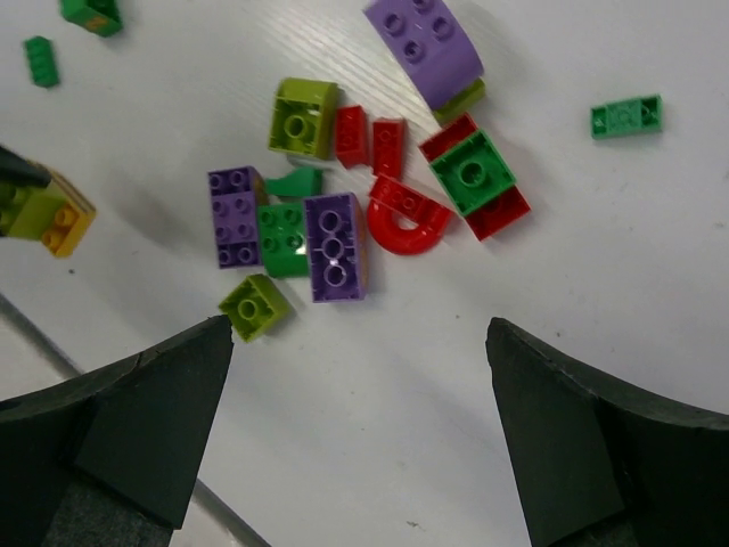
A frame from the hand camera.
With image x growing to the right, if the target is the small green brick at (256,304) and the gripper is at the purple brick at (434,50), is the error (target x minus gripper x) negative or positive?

negative

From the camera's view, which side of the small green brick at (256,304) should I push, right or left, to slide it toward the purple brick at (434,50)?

left

